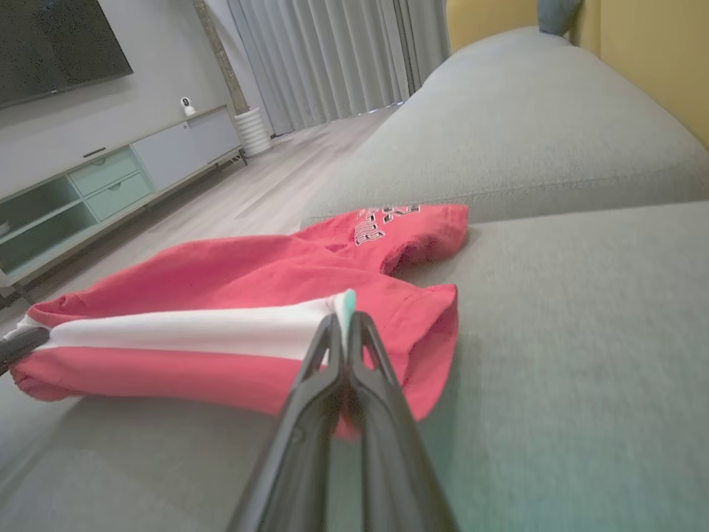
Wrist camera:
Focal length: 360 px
Locate a dark screen and estimate the distance from the camera (mm).
Answer: (2, 51), 1866 mm
I want to know how far the surface at (259, 387) is from the camera. Give it in mm.
Answer: 147
Of the surface at (74, 330) and the surface at (180, 295), which one is farther from the camera?
Answer: surface at (180, 295)
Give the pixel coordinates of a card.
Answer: not found
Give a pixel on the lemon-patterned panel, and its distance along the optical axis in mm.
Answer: lemon-patterned panel not visible
From this vantage point, how far off is the low cabinet at (83, 199)? Give it in mm.
Answer: 1946
